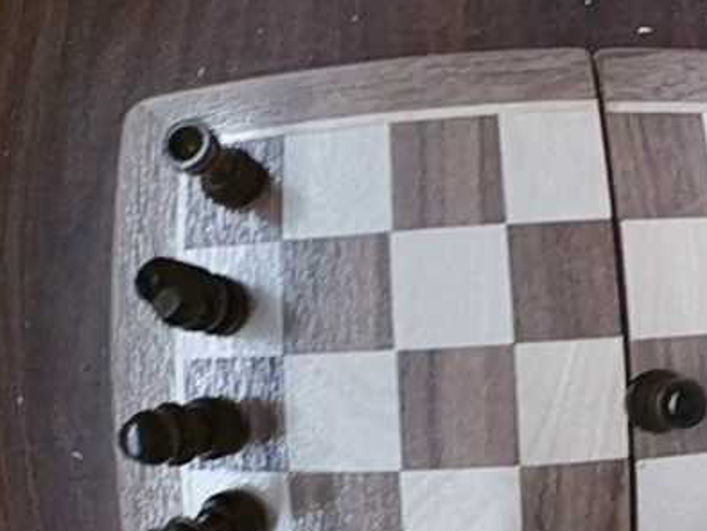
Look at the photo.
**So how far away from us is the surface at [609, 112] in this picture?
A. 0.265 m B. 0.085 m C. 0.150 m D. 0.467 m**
C

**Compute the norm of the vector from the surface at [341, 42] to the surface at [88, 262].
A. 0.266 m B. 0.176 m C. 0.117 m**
C

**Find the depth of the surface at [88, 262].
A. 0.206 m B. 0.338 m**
A

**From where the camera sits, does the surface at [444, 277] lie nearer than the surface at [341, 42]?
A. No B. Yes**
B

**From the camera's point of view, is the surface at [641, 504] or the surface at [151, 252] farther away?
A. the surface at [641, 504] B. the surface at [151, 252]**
B

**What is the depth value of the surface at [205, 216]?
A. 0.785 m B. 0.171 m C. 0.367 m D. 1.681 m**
B

